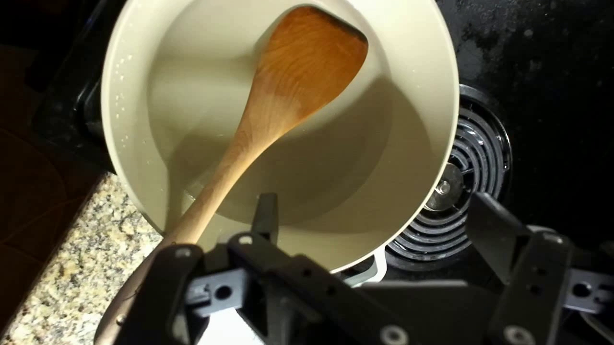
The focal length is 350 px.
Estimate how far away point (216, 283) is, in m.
0.112
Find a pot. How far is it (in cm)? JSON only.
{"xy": [350, 170], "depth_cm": 36.1}
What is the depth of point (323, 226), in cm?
33.3
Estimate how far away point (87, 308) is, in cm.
40.2
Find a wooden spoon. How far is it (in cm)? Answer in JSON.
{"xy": [312, 59], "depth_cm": 31.5}
